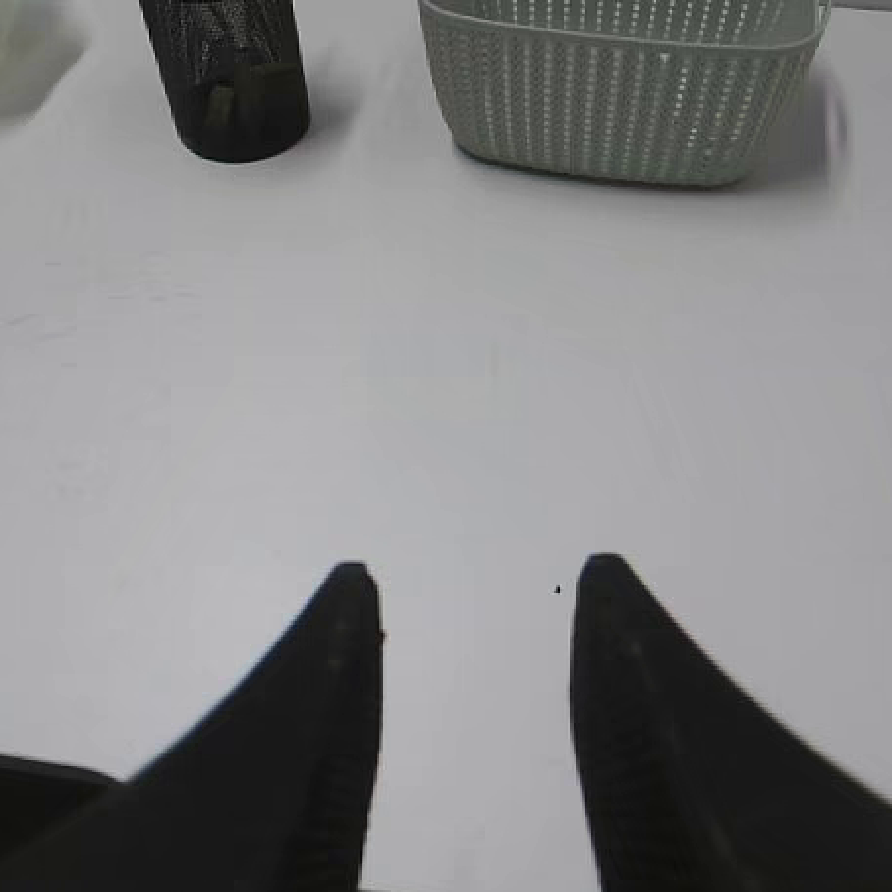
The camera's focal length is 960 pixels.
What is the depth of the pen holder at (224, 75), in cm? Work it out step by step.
Physical size ≈ 7.2 cm
Opposite edges: (164, 87), (302, 63)
Apparent size = sqrt((302 - 164)^2 + (87 - 63)^2) = 140 px
Depth = focal length * physical size / apparent size = 960 * 7.2 / 140 = 49.4 cm
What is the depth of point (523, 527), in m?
0.386
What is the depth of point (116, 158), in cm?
53.2
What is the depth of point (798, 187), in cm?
51.5
